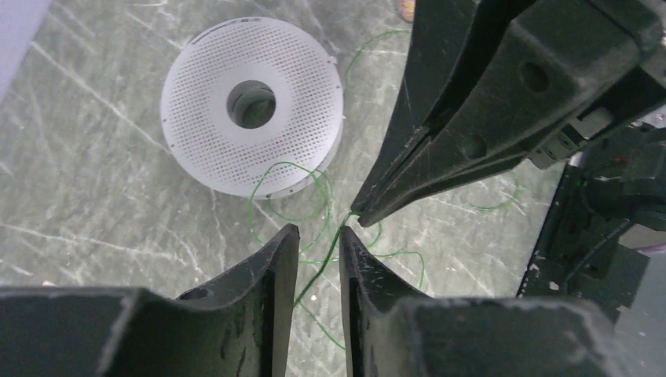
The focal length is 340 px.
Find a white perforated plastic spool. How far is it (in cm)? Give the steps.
Position in the image: (255, 49)
Endpoints: (164, 134), (338, 74)
Size in the image = √((338 − 164)² + (134 − 74)²) = 184 px
Physical size ≈ 19.9 cm
Distance from the camera = focal length × physical size / size in the image = 340 × 19.9 / 184 = 36.8 cm
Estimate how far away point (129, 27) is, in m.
0.448
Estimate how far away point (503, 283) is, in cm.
40.9
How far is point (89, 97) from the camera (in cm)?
44.2
